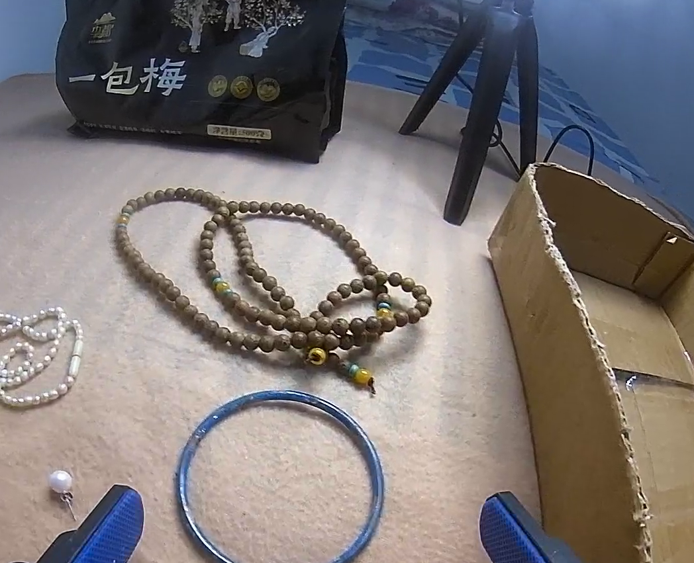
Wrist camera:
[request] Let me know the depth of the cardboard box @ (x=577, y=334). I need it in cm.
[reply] Roughly 12.2 centimeters
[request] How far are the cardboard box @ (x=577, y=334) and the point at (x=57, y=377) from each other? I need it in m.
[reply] Roughly 0.201 meters
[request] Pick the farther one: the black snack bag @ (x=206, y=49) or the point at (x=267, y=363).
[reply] The black snack bag @ (x=206, y=49)
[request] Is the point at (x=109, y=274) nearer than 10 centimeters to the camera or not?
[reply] No
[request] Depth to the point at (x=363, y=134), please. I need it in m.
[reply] Roughly 0.332 meters
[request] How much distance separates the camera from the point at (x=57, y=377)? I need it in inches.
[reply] Roughly 5.4 inches
